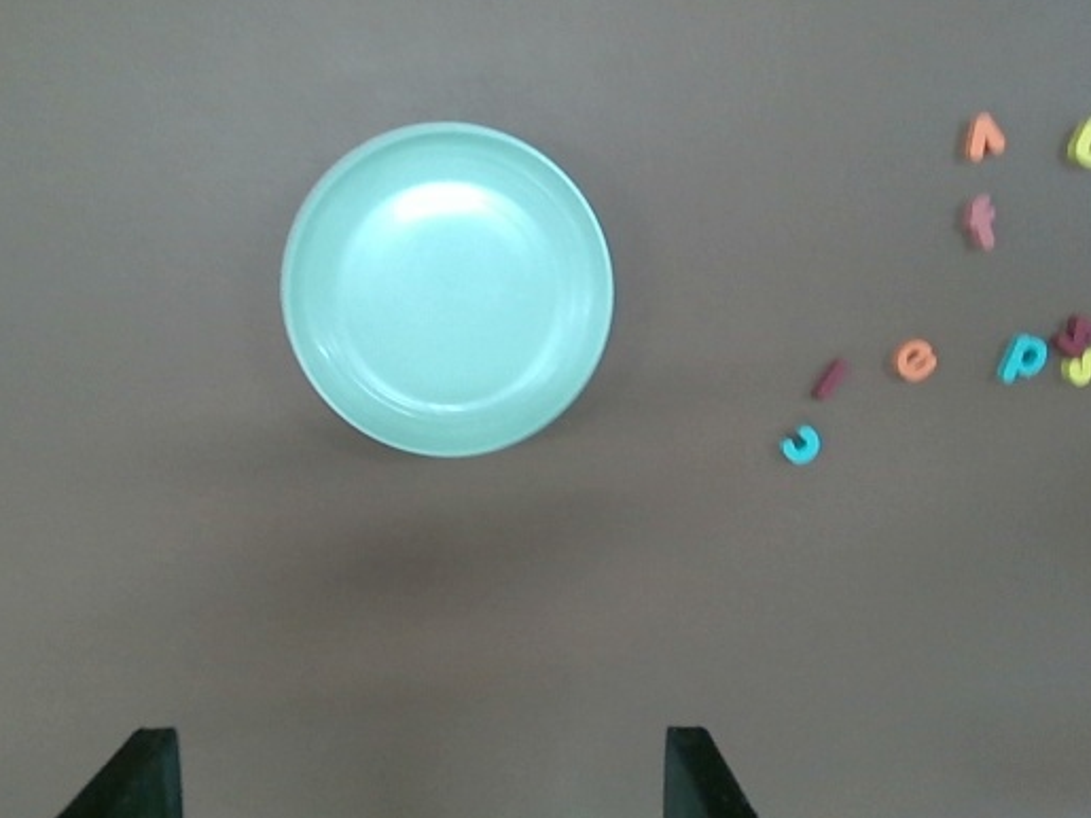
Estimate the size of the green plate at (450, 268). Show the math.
Real size ≈ 19.8 cm
Opposite edges: (446, 123), (446, 454)
Size in pixels = 454 − 123 = 331 px
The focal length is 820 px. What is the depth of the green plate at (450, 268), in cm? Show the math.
Distance = focal length × real size / size in pixels = 820 × 19.8 / 331 = 49.1 cm
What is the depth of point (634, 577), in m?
0.57
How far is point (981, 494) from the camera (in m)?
0.57
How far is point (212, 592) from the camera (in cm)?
55.5
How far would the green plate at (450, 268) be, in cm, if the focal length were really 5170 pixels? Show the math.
Distance = focal length × real size / size in pixels = 5170 × 19.8 / 331 = 309.3 cm
